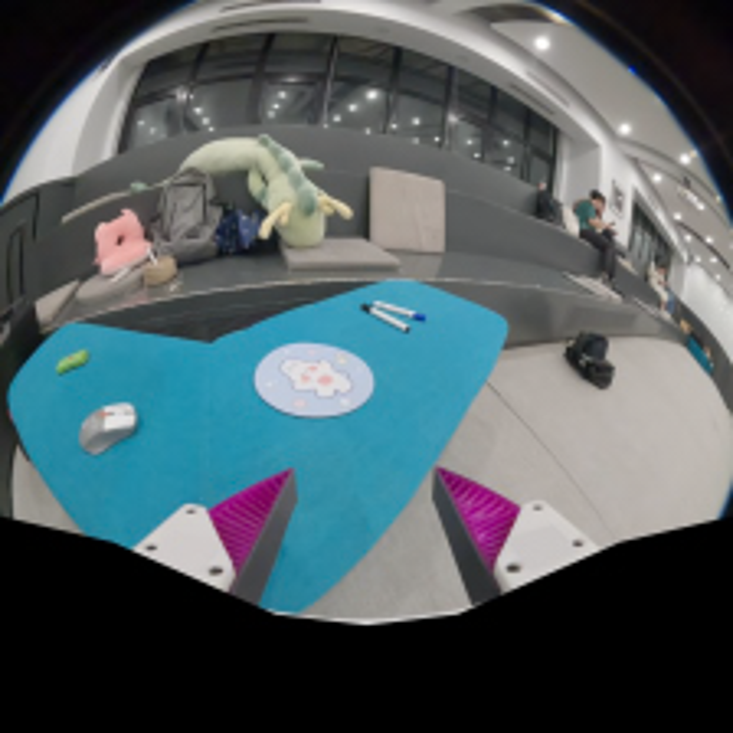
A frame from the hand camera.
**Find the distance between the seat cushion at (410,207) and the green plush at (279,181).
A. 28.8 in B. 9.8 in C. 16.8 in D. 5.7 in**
A. 28.8 in

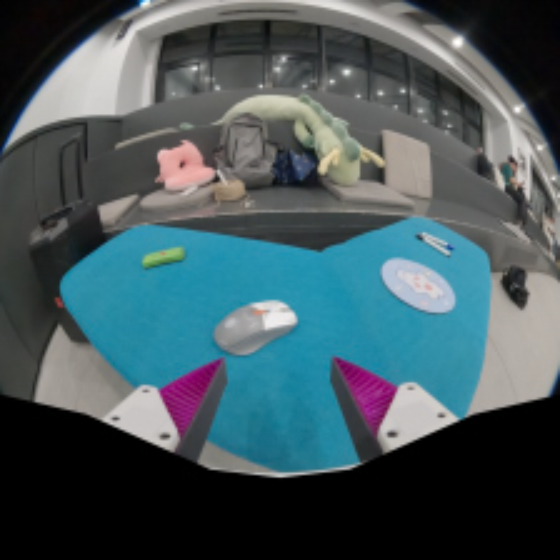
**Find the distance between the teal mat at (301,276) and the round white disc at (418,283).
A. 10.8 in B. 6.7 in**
A. 10.8 in

